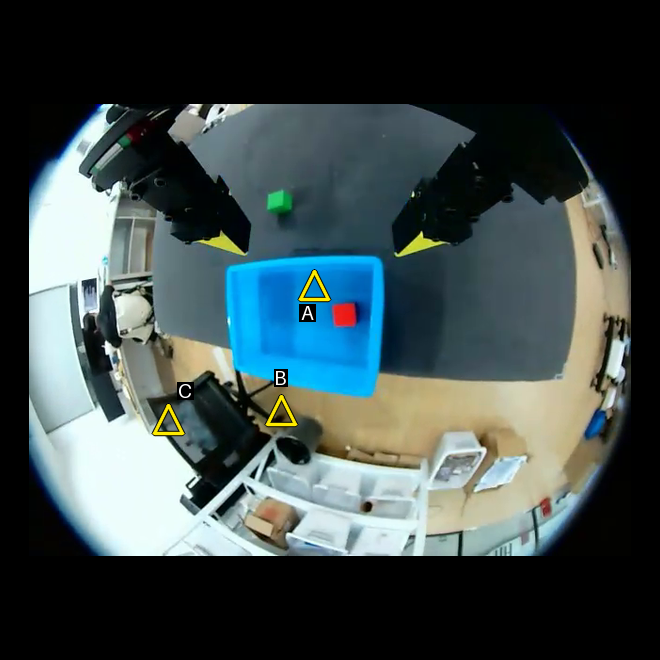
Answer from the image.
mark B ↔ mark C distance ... 85 cm.
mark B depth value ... 135 cm.
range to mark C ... 64 cm.
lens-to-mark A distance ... 30 cm.
